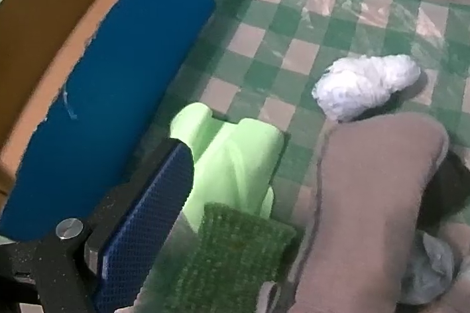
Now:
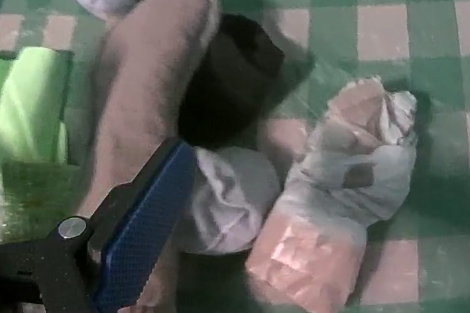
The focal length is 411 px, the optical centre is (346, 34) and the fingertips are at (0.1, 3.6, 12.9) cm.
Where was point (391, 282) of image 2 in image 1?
out of view
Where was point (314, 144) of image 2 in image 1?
out of view
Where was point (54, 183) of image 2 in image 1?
[261, 233]
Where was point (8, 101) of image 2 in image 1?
[226, 157]
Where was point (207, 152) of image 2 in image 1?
[428, 235]
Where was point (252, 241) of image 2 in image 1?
[439, 296]
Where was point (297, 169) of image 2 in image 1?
out of view
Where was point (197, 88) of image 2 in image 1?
[427, 194]
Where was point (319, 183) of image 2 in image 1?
out of view
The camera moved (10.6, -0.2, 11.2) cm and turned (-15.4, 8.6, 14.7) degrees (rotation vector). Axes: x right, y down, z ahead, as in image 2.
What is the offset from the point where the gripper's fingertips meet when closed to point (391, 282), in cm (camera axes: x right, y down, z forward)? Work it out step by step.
Same point in image 1: out of view, so can't triangulate
Depth by eye ≈ 18.3 cm
Right of the camera ≈ 2.3 cm
Down from the camera ≈ 12.8 cm
Offset = (right, down, depth) - fingertips = (2.3, 12.8, 18.3) - (0.1, 3.6, 12.9) = (2.2, 9.2, 5.4) cm
Would the fingertips close on that exact spot? no
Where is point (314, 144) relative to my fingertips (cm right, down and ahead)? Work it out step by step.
Same point in image 1: out of view, so can't triangulate
Depth by eye ≈ 18.1 cm
Right of the camera ≈ -1.4 cm
Down from the camera ≈ 5.0 cm
Offset = (right, down, depth) - fingertips = (-1.4, 5.0, 18.1) - (0.1, 3.6, 12.9) = (-1.5, 1.4, 5.2) cm
Would the fingertips close on that exact spot? no
